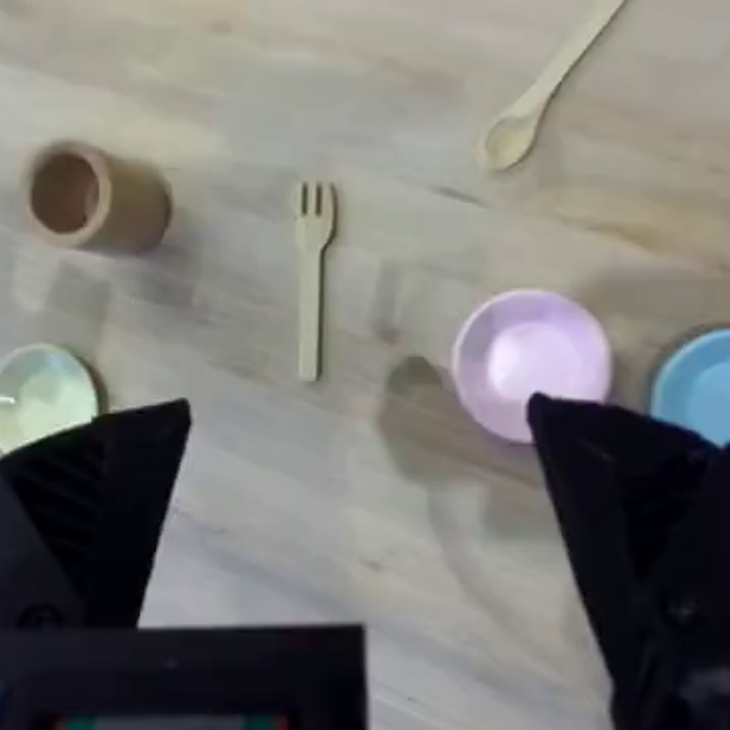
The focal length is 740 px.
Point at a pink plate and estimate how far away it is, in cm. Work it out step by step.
Pixel: (530, 351)
Opposite edges: (460, 401), (594, 320)
Size in pixels = sqrt((594 - 460)^2 + (401 - 320)^2) = 157 px
Physical size: about 7.9 cm
Distance from the camera = focal length * physical size / size in pixels = 740 * 7.9 / 157 = 37.2 cm
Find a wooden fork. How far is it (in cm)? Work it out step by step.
Pixel: (313, 195)
Opposite edges: (315, 181), (315, 380)
Size in pixels = 380 - 181 = 199 px
Physical size: about 11.3 cm
Distance from the camera = focal length * physical size / size in pixels = 740 * 11.3 / 199 = 42.0 cm
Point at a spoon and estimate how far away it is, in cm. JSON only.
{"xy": [512, 132], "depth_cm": 38.8}
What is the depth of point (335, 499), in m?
0.423
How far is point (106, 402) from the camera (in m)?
0.464
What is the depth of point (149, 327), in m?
0.455
